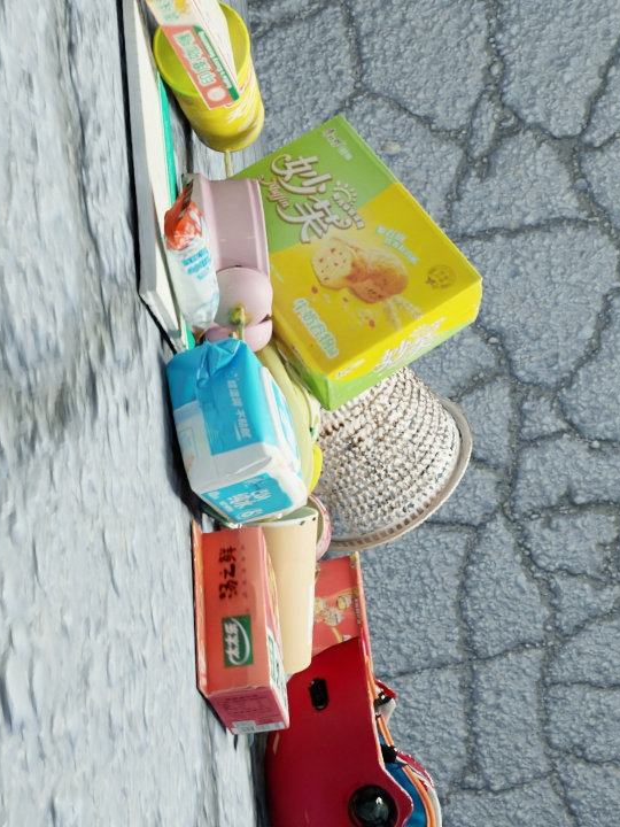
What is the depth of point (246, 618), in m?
0.684
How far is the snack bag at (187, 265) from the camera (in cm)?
63.4
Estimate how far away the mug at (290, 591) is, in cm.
82.7
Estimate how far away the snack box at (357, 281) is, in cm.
88.4
